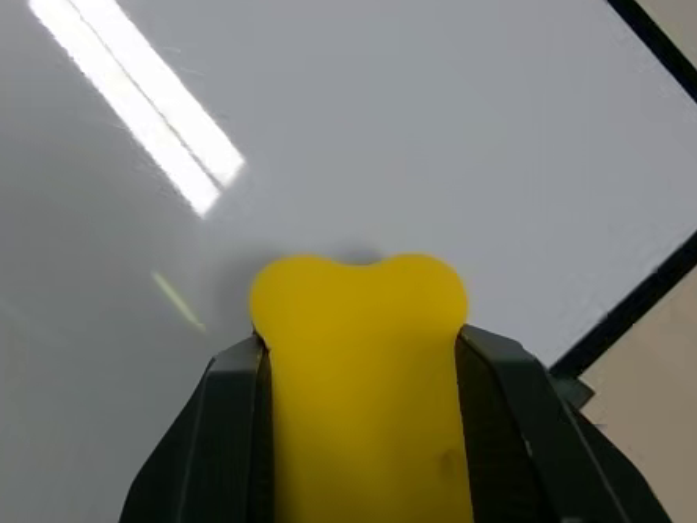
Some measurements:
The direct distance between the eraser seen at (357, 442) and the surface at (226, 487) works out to 2.7cm.
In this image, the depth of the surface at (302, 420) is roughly 8.6cm.
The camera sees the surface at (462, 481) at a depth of 8.5cm.
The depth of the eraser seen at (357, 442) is 8.5cm.
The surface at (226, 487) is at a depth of 6.2cm.
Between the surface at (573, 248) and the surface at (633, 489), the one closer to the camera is the surface at (633, 489).
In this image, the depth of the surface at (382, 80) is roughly 12.1cm.
